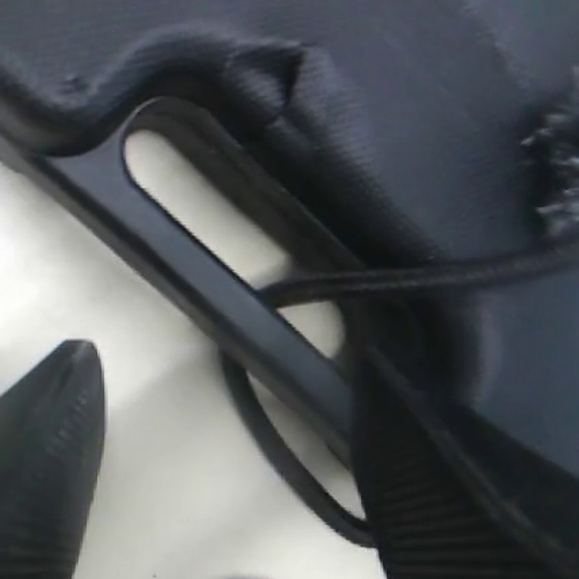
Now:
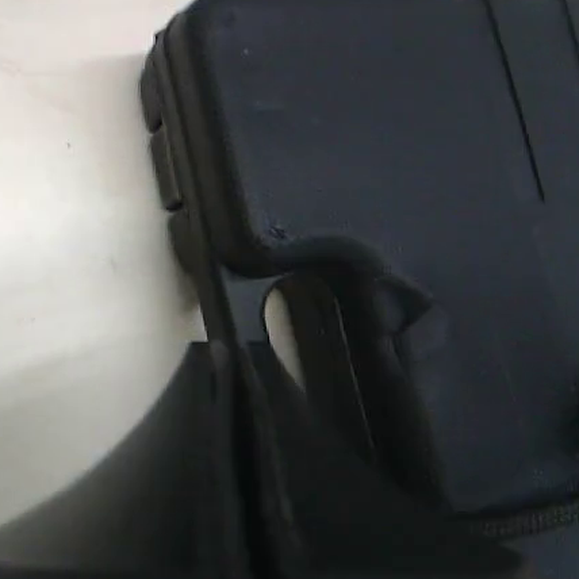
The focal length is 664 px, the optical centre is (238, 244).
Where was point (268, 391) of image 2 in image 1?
on the gripper
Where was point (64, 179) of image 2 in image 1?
out of view
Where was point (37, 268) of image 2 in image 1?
out of view
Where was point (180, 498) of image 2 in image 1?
on the gripper
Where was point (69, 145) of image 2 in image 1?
out of view
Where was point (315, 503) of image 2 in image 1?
on the gripper
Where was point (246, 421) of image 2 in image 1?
on the gripper
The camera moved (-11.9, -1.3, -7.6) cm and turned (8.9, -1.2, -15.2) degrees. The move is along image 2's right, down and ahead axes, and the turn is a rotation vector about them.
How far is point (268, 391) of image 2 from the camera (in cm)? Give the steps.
In image 1: it moves with the camera, so can't triangulate
Estimated depth ≈ 9.5 cm
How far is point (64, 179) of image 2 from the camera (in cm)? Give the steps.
In image 1: out of view, so can't triangulate
Estimated depth ≈ 22.1 cm
